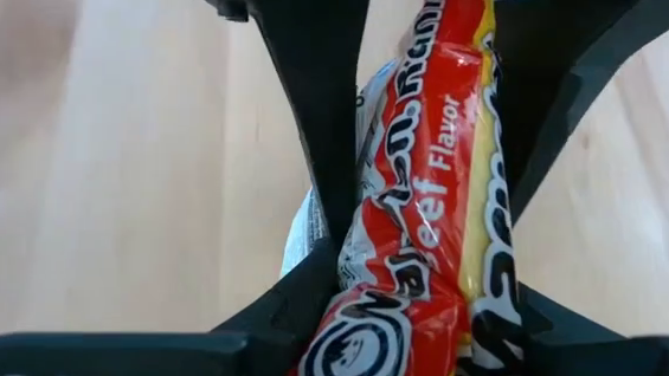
The camera is separated from point (314, 289) by 75 mm.
Of the red-and-yellow noodle packet @ (425, 208) and point (114, 303), the one in front from the camera's view is the red-and-yellow noodle packet @ (425, 208).
Of point (345, 52) and point (201, 240), the one sitting further away is point (201, 240).
The range from the camera to point (629, 209) is 183 mm.
Point (186, 18) sits deeper in the scene than point (340, 131), by 117 mm.
The actual distance between point (345, 52) and the red-and-yellow noodle packet @ (425, 208) is close to 38 mm.
